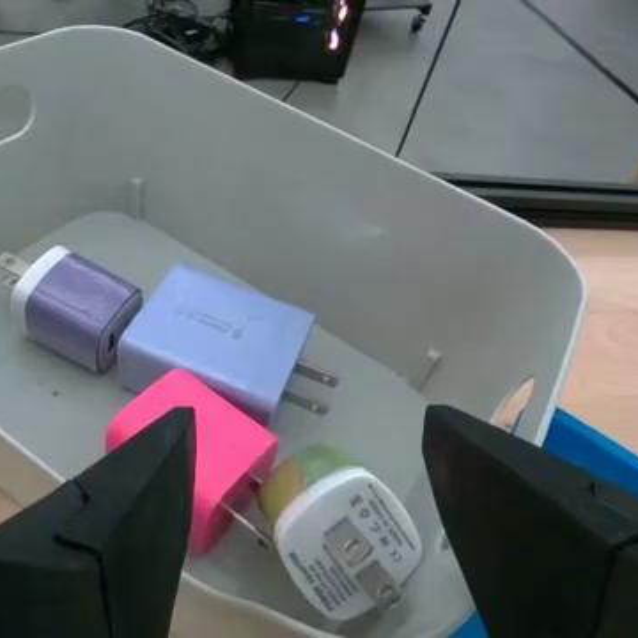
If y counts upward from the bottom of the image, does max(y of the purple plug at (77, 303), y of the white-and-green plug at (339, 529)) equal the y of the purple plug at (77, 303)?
yes

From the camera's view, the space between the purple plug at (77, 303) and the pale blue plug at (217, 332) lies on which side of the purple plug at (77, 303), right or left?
right

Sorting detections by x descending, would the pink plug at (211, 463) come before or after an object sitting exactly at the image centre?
after

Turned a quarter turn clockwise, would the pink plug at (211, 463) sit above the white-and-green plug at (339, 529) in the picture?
yes

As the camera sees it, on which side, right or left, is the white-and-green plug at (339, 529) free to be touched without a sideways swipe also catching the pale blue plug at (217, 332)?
right

